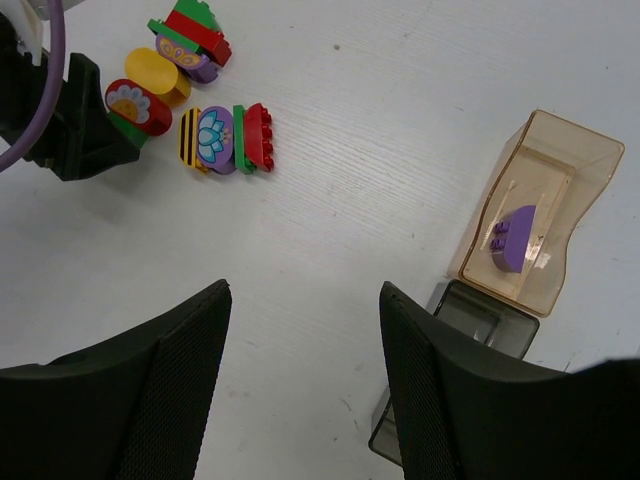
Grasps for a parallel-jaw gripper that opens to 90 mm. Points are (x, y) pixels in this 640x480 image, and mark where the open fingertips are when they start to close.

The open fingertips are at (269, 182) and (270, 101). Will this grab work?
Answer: Yes

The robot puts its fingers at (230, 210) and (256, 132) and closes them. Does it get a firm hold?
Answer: No

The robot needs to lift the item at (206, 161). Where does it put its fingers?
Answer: [[229, 104], [231, 183]]

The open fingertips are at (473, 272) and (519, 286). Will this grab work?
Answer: No

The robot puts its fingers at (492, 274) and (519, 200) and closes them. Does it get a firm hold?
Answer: Yes

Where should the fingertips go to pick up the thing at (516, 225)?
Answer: [[482, 233], [529, 244]]

